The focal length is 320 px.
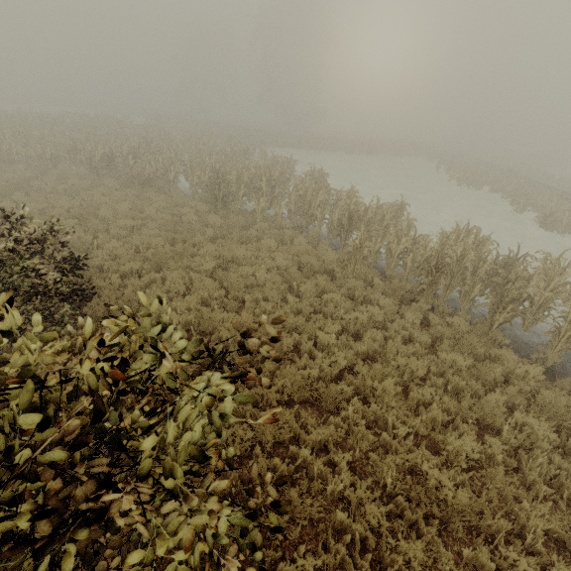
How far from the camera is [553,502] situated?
487 cm

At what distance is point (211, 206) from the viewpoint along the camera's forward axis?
14823 millimetres

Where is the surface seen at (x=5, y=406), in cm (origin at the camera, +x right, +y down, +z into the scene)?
(-247, 107, 286)

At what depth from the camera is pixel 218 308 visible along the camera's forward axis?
794 centimetres

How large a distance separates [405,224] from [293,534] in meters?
11.3

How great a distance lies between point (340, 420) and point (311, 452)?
69 cm

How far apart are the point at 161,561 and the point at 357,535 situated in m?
2.38

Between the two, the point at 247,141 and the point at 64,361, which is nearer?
the point at 64,361

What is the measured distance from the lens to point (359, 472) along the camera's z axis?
16.4ft

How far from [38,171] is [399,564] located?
21.9m

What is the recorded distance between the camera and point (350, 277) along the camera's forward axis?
9.91 m

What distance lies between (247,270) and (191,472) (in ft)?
23.6

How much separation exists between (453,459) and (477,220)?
18.7 m

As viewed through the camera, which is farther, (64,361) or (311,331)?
(311,331)

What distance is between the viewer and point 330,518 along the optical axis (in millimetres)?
4413

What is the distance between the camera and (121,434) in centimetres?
231

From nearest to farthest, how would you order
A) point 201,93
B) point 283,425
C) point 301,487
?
1. point 301,487
2. point 283,425
3. point 201,93

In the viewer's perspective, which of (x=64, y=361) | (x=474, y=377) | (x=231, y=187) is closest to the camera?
(x=64, y=361)

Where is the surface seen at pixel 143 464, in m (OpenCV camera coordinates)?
(-0.89, 1.11, 2.02)

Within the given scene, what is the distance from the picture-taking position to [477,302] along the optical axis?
10.1 metres

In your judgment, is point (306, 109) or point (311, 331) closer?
point (311, 331)
